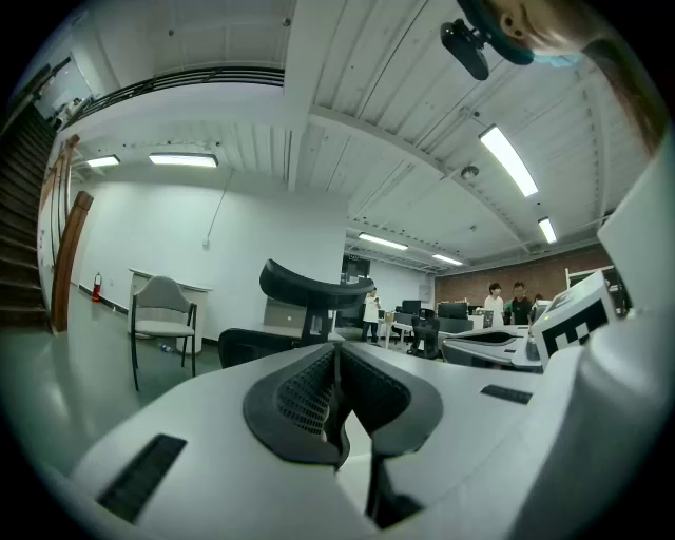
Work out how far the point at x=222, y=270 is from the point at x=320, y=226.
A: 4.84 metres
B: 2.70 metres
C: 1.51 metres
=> C
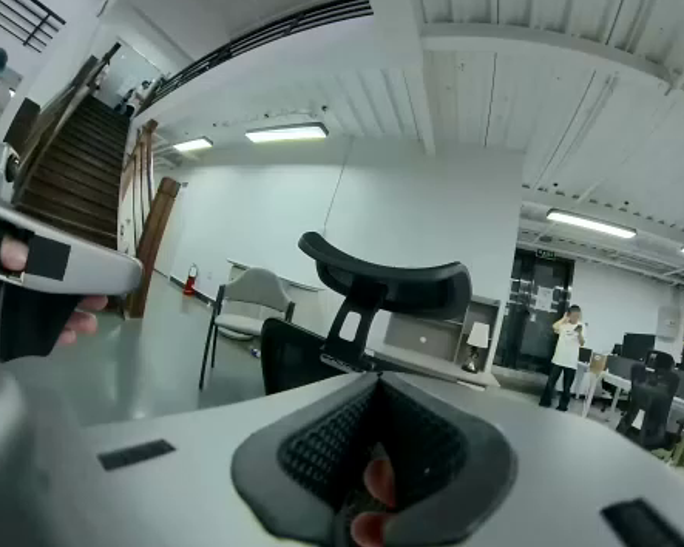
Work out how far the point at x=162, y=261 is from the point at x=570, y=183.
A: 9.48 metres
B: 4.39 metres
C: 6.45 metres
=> C
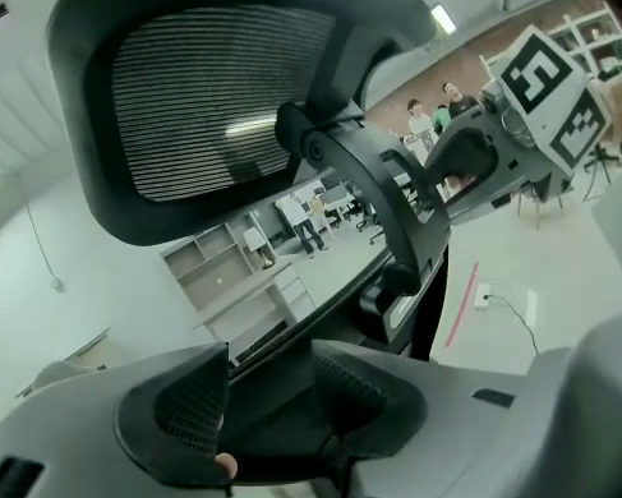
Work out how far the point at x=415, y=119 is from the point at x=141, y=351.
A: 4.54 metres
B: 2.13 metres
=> A
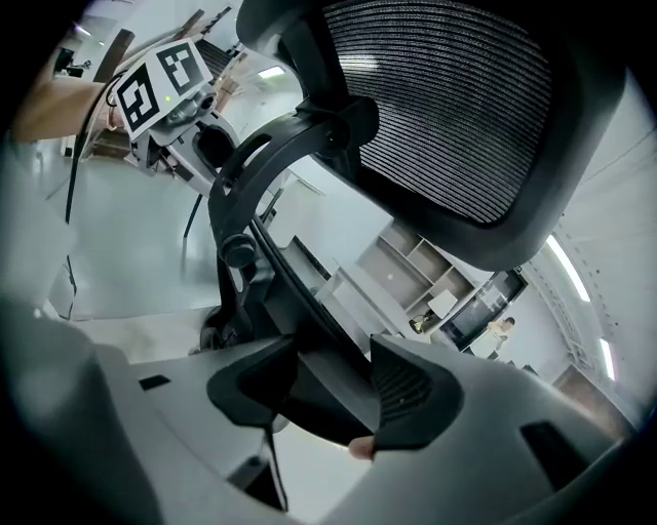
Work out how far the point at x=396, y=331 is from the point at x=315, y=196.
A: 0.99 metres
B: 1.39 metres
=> B
